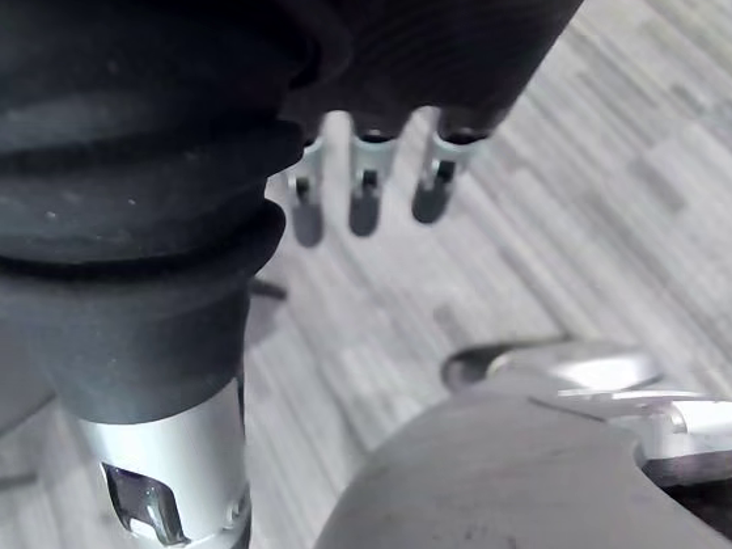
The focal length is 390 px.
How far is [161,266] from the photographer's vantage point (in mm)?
61

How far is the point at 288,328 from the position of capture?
702mm

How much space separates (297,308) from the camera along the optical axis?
0.705 metres

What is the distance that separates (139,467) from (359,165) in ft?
0.393

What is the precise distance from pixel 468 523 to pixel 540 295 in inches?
20.80

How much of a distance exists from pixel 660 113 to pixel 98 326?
2.583 ft

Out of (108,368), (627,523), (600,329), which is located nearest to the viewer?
(108,368)

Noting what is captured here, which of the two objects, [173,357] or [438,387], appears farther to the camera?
[438,387]

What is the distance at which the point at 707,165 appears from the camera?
599 mm

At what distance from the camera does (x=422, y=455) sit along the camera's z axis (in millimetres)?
185

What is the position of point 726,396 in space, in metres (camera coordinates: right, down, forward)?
(0.464, 0.158, 0.537)

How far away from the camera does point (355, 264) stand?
0.696 m

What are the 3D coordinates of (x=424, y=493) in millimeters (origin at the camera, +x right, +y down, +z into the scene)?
(23, 88, 159)

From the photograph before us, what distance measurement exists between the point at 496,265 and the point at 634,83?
35.2cm

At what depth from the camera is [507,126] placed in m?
0.683

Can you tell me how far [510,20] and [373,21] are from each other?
0.027m

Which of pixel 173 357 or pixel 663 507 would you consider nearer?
pixel 173 357

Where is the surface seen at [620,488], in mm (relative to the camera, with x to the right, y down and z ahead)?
(86, 73, 140)

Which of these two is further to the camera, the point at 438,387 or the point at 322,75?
the point at 438,387

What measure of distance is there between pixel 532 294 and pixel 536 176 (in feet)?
0.623

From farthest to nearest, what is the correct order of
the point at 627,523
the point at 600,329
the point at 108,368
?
the point at 600,329, the point at 627,523, the point at 108,368

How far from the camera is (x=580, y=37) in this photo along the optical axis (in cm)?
68.5

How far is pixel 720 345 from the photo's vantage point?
55.0 centimetres
